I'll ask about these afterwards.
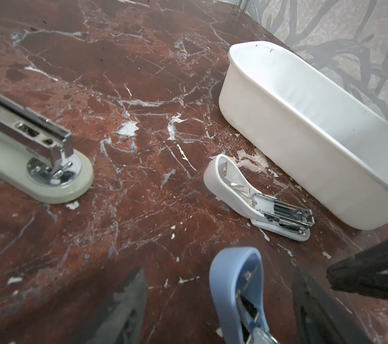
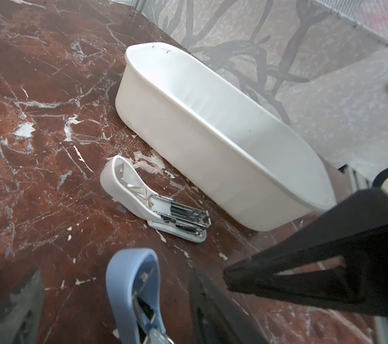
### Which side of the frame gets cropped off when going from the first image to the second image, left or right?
left

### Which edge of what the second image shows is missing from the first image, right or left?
right

